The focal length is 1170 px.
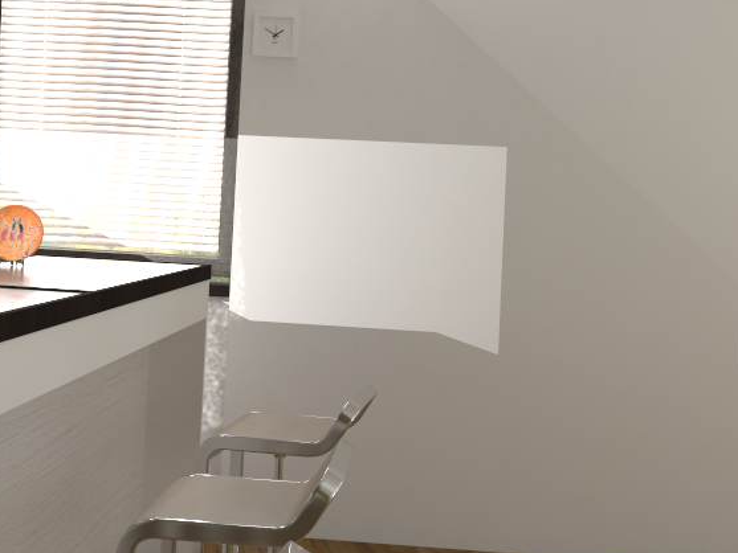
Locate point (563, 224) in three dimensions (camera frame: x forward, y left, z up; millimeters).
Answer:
(4740, -784, 211)

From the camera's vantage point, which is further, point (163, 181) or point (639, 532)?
point (163, 181)

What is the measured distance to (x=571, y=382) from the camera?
188 inches

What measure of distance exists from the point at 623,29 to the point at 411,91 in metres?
0.88

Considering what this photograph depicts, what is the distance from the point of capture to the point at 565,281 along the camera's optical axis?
4751 millimetres

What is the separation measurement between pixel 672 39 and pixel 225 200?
1971 millimetres

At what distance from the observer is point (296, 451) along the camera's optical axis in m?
3.14

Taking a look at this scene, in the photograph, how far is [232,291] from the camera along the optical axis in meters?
4.83

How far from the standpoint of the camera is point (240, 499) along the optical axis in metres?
2.50

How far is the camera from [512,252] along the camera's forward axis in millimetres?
4757

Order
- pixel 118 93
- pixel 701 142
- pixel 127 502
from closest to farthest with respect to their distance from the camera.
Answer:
pixel 127 502 < pixel 701 142 < pixel 118 93

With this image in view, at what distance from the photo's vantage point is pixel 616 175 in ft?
15.5

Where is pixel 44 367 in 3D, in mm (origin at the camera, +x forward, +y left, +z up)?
(2487, 689, -192)

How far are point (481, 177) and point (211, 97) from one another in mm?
1252

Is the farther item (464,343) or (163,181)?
(163,181)

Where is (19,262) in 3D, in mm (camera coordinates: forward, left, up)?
(3645, 1090, 44)

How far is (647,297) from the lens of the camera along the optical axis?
4.74 meters

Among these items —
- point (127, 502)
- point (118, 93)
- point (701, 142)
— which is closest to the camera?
point (127, 502)

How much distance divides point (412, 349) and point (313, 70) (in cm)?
121

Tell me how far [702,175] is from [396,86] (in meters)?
1.27

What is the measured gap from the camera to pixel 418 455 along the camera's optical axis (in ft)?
15.8

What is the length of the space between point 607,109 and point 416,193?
2.74 feet

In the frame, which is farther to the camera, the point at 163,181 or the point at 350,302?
the point at 163,181
